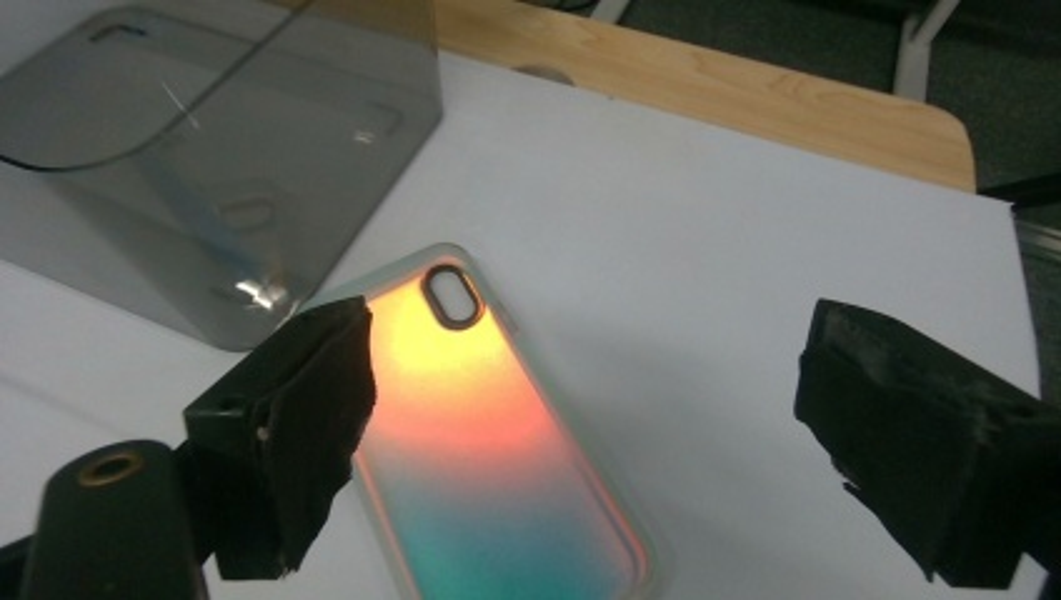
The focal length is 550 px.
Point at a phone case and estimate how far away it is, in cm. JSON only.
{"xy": [494, 438], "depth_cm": 19.2}
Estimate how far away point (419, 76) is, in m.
0.237
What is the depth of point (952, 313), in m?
0.225
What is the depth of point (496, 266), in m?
0.231
